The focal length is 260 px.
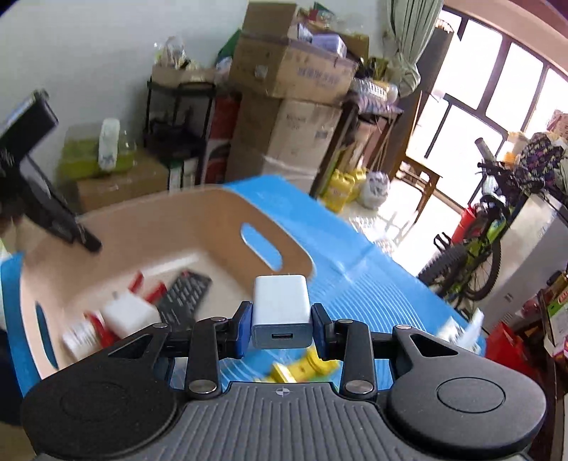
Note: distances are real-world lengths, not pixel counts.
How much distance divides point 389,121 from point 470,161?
151.9 cm

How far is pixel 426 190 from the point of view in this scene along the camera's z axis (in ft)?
5.71

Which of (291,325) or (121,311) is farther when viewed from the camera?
(121,311)

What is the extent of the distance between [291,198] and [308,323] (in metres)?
0.54

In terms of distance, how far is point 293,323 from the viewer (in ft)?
0.39

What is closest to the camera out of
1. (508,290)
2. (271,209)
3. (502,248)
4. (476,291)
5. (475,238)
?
(271,209)

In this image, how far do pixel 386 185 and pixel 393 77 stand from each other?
786 mm

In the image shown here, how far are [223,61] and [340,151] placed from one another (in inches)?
32.75

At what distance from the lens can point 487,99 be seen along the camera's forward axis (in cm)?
187.2

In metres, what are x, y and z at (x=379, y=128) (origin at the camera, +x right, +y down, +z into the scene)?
(0.669, -0.845, 1.642)

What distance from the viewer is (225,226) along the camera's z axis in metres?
0.39

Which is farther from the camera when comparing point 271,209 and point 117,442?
point 271,209

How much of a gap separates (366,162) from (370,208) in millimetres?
365

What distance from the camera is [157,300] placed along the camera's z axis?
0.30 metres

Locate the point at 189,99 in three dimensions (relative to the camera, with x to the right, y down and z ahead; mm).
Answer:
(-461, -729, 1087)

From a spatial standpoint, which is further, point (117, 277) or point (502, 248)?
point (502, 248)

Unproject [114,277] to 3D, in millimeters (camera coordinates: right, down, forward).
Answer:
(-234, 38, 314)

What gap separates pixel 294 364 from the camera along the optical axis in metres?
0.30

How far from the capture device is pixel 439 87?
1816 mm

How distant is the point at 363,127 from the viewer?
142.7 cm

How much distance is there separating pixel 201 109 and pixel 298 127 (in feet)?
1.48

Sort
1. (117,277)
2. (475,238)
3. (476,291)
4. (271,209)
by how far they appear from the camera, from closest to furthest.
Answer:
(117,277) → (271,209) → (475,238) → (476,291)

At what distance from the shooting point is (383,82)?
4.487 ft
